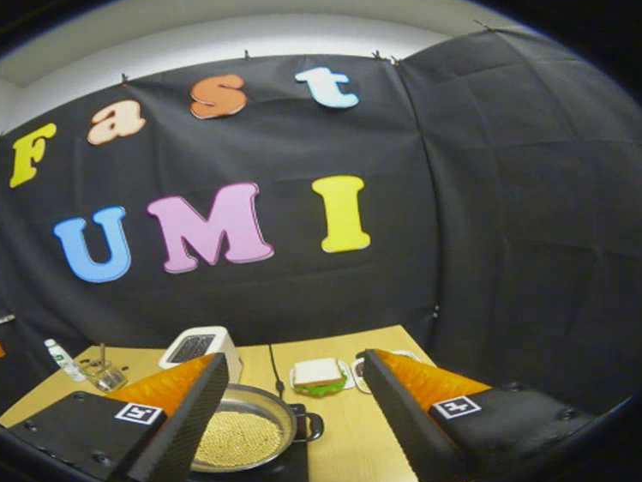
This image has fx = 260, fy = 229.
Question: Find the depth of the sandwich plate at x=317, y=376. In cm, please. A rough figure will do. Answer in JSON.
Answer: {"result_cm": 47}

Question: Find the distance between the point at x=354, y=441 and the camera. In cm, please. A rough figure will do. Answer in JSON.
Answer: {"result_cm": 30}

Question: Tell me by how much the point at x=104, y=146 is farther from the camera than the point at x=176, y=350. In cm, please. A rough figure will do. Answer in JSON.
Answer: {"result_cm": 13}

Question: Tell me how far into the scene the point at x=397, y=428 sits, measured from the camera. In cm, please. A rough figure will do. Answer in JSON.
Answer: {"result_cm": 8}

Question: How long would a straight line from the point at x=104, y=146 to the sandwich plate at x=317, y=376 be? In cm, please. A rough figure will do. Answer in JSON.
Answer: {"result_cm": 108}

